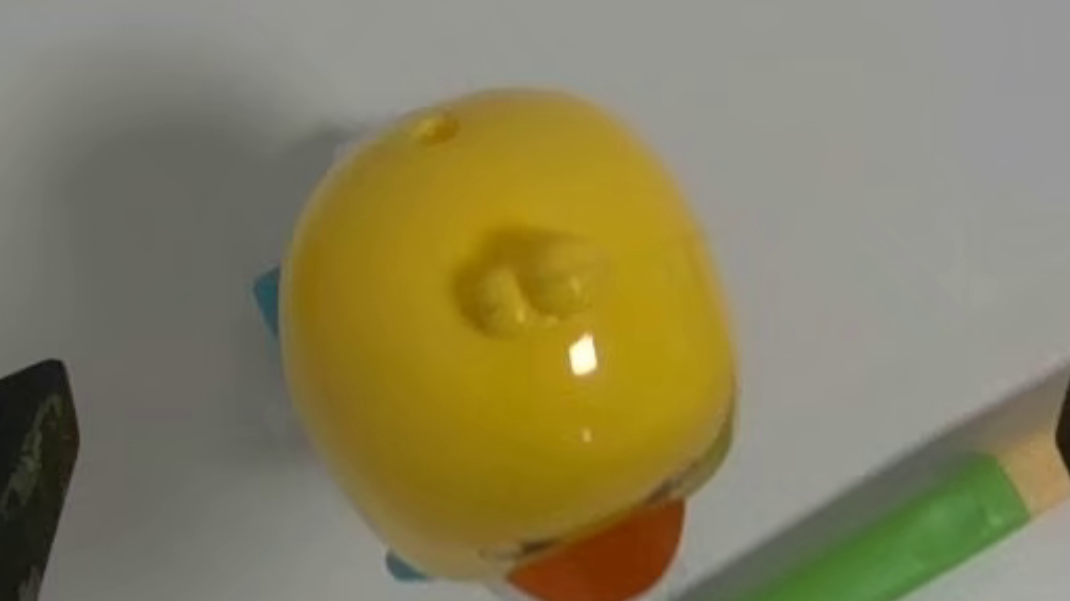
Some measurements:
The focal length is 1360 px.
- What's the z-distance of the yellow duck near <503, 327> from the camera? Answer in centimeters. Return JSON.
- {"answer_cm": 12.7}
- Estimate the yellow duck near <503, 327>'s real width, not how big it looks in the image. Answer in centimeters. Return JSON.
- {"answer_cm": 4.6}
